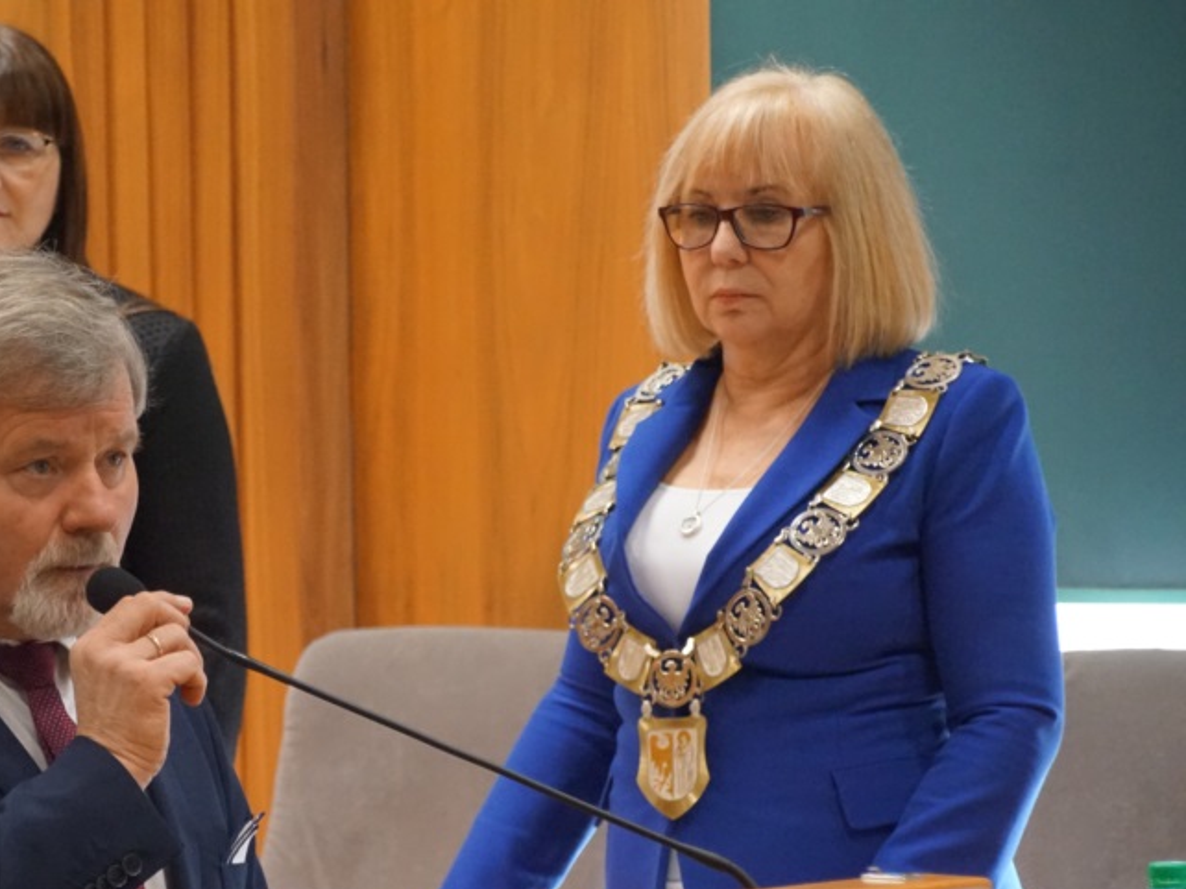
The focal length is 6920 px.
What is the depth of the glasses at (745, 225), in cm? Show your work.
Edge pixels: (656, 213), (825, 213)
Actual size: about 14.7 cm
Size in the image = 825 - 656 = 169 px
Distance from the camera = focal length * actual size / size in the image = 6920 * 14.7 / 169 = 601.9 cm
